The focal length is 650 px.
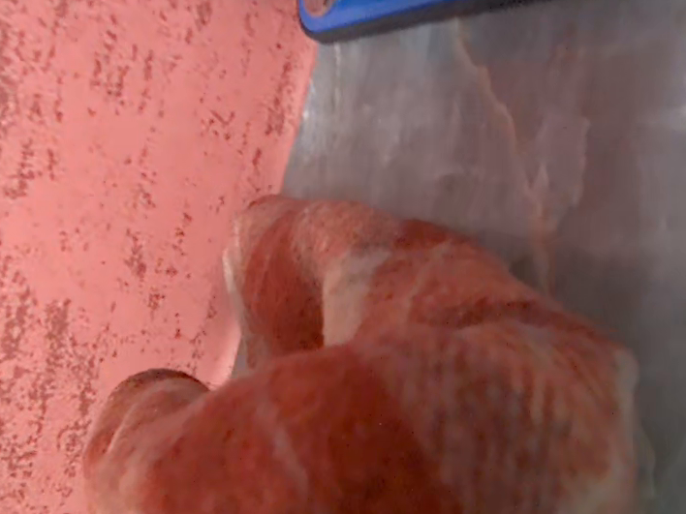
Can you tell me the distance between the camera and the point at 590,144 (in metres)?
0.156

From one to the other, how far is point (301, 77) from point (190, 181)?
6.6 centimetres

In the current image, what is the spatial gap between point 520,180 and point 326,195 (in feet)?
0.292

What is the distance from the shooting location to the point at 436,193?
196 mm

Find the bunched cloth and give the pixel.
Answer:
[358,494]

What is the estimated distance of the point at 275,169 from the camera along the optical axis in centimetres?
30.1

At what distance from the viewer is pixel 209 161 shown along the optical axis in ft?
0.926

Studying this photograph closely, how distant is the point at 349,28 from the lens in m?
0.232

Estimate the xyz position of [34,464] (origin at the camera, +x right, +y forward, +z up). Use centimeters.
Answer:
(-13.6, 28.2, -8.5)

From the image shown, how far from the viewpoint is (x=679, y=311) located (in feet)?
0.443

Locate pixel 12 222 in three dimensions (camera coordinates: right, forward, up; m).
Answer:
(-0.128, 0.247, 0.013)

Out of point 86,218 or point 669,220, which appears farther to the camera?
point 86,218

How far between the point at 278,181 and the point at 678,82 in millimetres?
190

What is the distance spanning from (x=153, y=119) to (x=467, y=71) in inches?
5.30

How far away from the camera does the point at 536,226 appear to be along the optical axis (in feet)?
0.542

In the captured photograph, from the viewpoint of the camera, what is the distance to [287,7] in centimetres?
28.2
